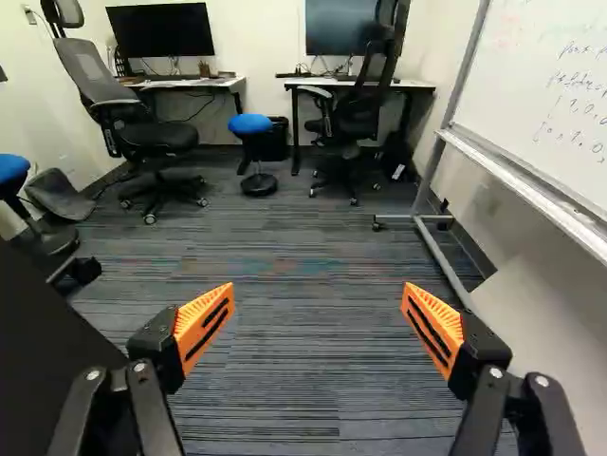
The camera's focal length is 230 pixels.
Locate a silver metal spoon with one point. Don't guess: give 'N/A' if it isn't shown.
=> N/A
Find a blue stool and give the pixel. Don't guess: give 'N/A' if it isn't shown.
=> (252,124)
